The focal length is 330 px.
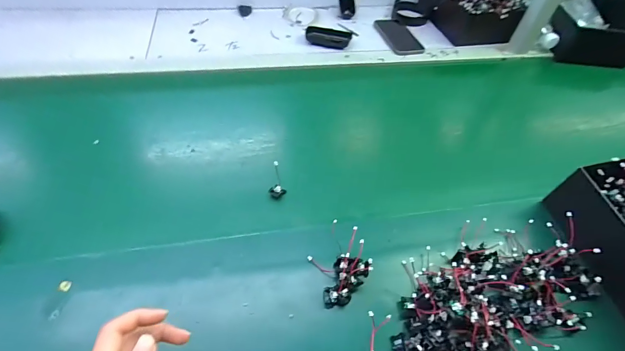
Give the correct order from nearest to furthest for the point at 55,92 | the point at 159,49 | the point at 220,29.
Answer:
the point at 55,92 → the point at 159,49 → the point at 220,29

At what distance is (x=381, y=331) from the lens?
0.410 meters

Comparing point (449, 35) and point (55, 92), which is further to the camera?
point (449, 35)

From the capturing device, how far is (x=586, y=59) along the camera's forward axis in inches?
38.72

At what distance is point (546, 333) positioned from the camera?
1.393 ft

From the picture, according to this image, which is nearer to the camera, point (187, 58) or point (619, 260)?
point (619, 260)

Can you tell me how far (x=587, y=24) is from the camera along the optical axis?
951mm

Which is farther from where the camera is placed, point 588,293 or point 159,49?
point 159,49

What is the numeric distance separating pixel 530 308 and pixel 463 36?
2.253 feet

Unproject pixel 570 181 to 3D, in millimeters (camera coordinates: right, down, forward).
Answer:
(381, 10, 492)

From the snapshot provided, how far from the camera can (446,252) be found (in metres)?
0.478

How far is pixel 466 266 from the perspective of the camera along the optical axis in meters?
0.436

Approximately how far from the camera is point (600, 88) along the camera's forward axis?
884 mm

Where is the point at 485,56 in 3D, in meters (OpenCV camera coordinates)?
(0.440, -0.303, 0.852)

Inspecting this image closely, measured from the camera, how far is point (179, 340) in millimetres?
317

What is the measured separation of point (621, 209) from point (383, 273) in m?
0.353

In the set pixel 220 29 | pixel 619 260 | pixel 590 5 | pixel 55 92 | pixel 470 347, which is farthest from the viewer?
pixel 590 5

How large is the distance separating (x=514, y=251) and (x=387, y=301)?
0.692 feet

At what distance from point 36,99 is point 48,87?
0.117 ft

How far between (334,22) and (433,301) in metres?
0.747

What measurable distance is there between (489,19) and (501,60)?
0.350 feet

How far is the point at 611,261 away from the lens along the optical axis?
0.435 metres

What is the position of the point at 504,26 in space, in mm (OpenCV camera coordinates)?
(486, -378, 847)
